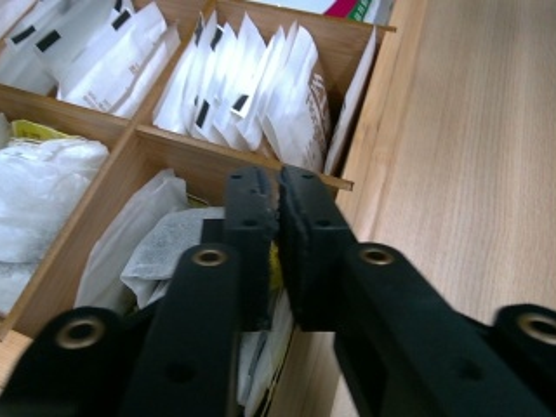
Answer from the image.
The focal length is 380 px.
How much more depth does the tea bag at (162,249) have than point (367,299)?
About 44 mm.

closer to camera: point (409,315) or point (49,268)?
Point (409,315).

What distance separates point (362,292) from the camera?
About 67 mm.

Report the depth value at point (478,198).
About 196 mm.

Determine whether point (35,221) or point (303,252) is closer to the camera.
Point (303,252).

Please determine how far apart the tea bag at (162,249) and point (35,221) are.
About 46 mm.

